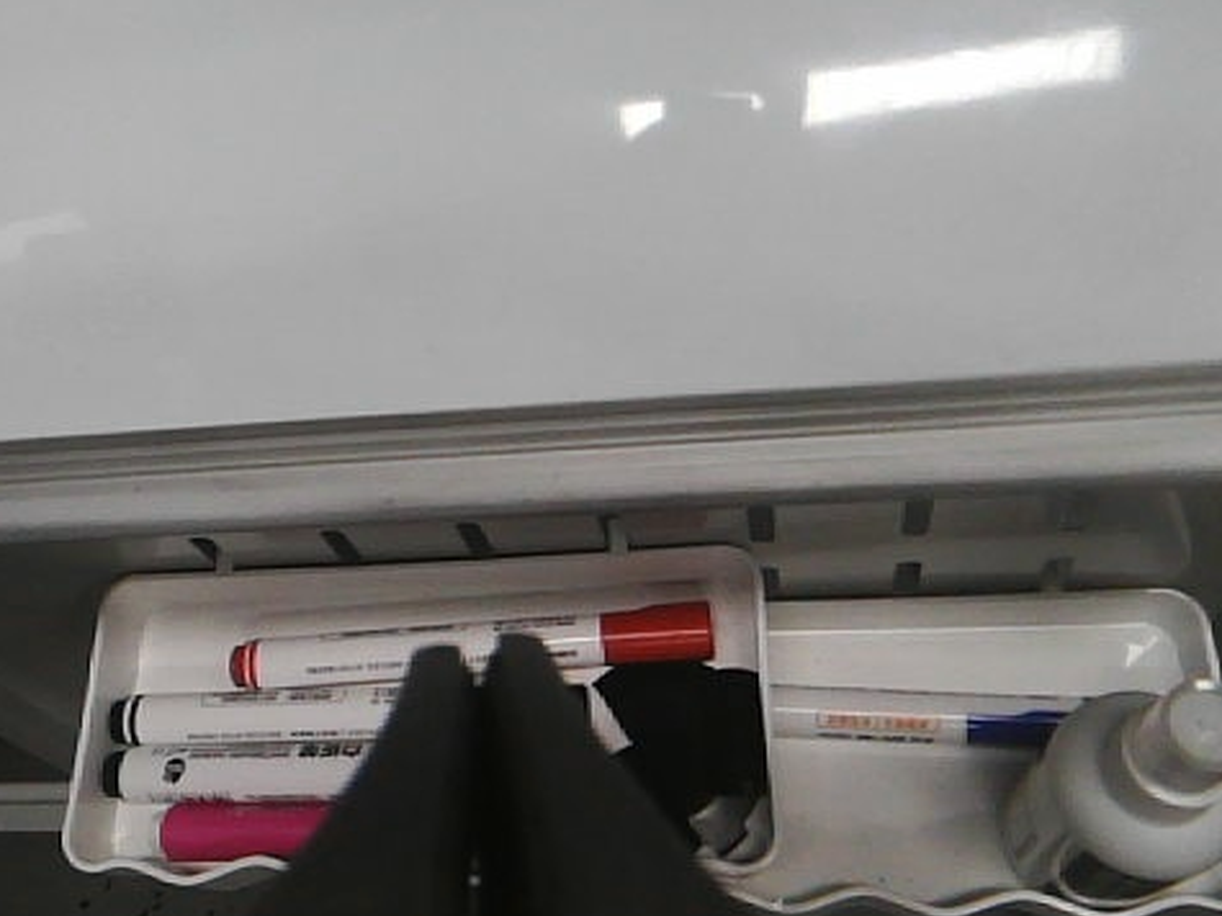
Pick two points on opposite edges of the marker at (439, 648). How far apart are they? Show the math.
Real size: about 14.2 cm
Opposite edges: (229, 662), (711, 630)
Size in the image = sqrt((711 - 229)^2 + (662 - 630)^2) = 483 px
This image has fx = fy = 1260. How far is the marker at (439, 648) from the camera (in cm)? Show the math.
Distance = focal length * real size / size in the image = 1260 * 14.2 / 483 = 37.0 cm
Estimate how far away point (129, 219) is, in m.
0.220
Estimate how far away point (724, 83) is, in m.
0.194
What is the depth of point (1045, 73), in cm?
18.5
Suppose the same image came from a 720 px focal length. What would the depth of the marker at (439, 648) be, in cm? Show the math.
Distance = focal length * real size / size in the image = 720 * 14.2 / 483 = 21.2 cm
